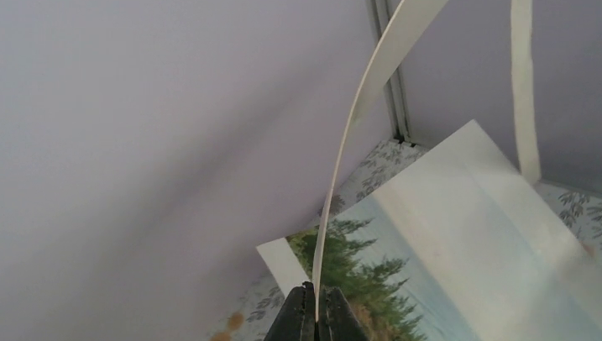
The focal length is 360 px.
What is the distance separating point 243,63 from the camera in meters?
0.47

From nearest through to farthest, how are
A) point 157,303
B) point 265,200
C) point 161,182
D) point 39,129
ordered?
point 39,129 < point 161,182 < point 157,303 < point 265,200

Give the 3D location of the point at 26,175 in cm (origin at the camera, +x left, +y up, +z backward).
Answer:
(25.8, -0.5, -34.4)

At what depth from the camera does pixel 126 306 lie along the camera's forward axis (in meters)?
0.46

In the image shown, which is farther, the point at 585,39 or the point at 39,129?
the point at 585,39

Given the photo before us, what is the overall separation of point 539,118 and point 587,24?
0.15 meters

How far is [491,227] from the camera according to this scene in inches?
14.73

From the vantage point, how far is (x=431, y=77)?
653 mm

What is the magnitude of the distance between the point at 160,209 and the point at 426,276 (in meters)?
0.32

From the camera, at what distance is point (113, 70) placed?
0.37 meters

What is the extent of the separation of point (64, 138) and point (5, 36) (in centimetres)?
9.6

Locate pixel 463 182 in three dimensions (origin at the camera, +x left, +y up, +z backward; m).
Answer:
(-0.178, -0.013, -0.393)

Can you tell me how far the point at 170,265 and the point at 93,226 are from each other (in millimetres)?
122

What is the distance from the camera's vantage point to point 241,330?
0.56 metres

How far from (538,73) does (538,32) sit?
2.41 inches

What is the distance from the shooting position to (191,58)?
42.4 centimetres

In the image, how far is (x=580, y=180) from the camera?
0.56 metres

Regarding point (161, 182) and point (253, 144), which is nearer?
point (161, 182)

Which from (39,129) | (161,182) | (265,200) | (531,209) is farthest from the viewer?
(265,200)

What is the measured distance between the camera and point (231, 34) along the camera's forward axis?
17.72 inches

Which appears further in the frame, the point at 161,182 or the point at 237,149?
the point at 237,149

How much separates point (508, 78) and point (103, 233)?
0.60 metres

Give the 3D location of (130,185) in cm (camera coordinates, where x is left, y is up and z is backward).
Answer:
(19.4, -1.7, -41.7)
